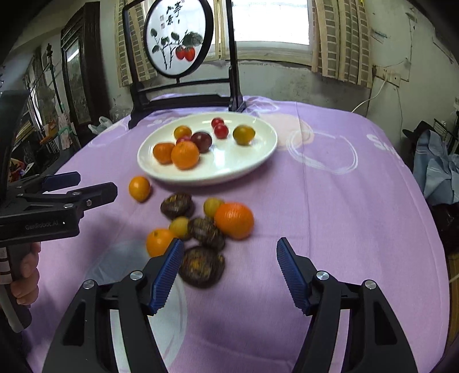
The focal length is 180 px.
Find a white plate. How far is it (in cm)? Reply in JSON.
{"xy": [227, 161], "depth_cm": 28.9}
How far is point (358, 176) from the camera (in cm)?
24.1
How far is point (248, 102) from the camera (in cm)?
50.3
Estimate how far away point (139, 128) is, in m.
0.444
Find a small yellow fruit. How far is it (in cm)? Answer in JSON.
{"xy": [212, 203], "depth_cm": 20.5}
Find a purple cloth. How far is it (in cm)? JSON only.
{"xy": [335, 189], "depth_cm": 22.8}
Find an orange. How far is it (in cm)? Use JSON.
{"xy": [233, 218], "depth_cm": 17.5}
